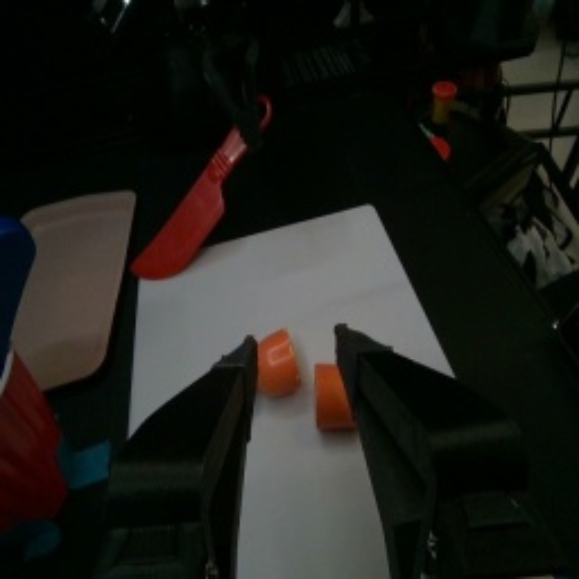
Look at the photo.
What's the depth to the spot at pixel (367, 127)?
It's about 50.1 centimetres away.
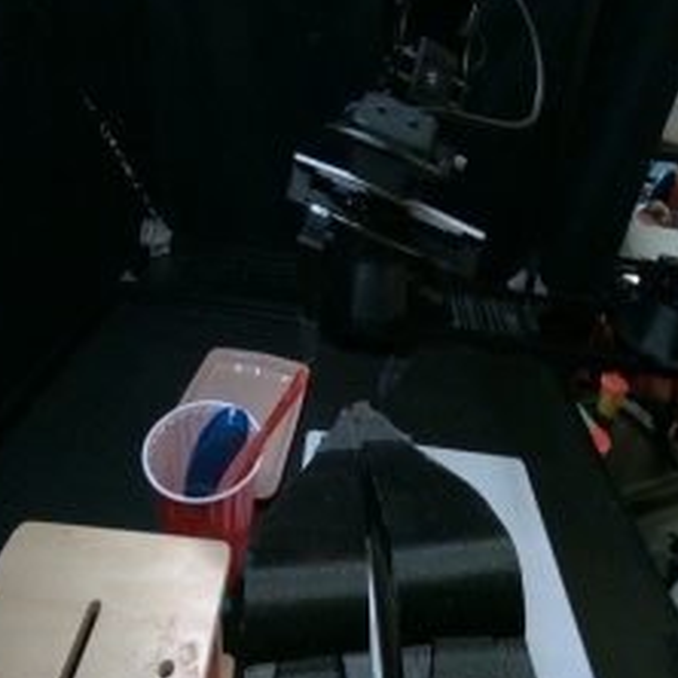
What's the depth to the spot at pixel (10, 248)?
It's about 57.9 centimetres away.
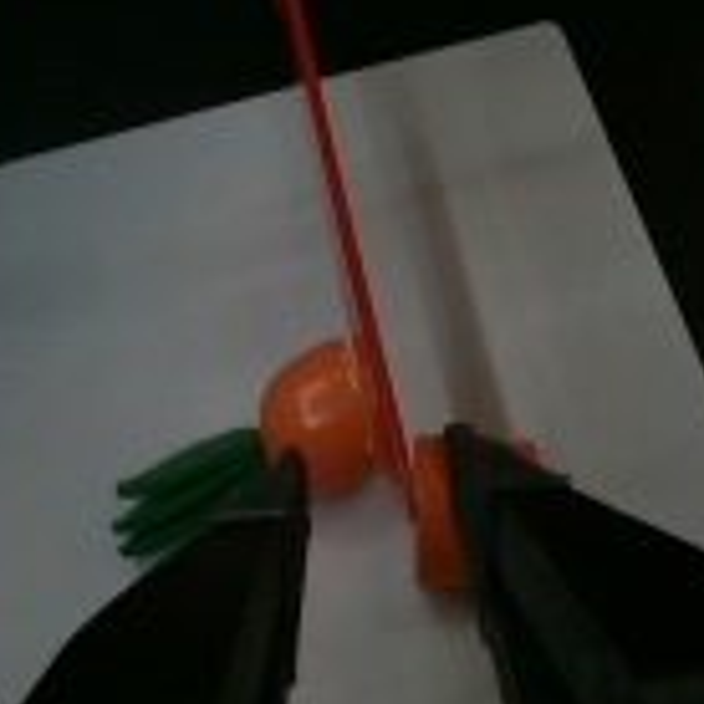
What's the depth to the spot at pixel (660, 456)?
It's about 28.5 centimetres away.
